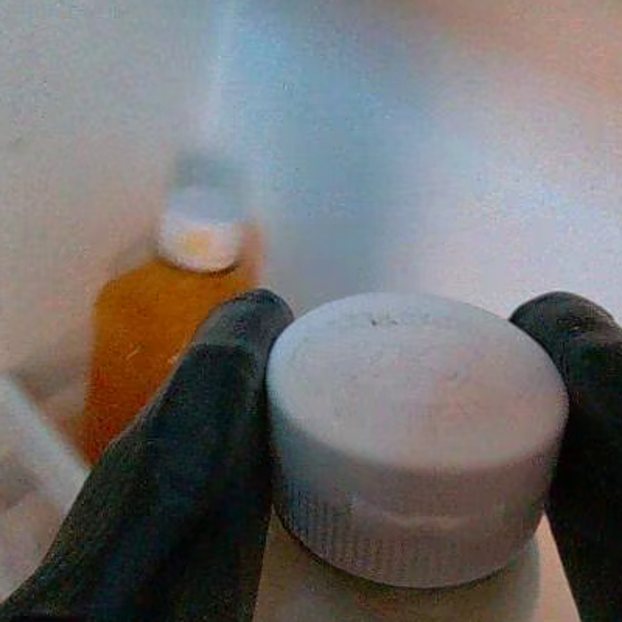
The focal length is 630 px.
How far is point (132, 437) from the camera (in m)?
0.063
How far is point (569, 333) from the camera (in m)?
0.082
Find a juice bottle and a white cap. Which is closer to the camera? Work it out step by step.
Juice bottle: at (151, 308), depth ≈ 20.9 cm
White cap: at (417, 408), depth ≈ 7.2 cm
Comparison: 7.2 < 20.9
Closer: white cap
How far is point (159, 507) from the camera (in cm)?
5.7
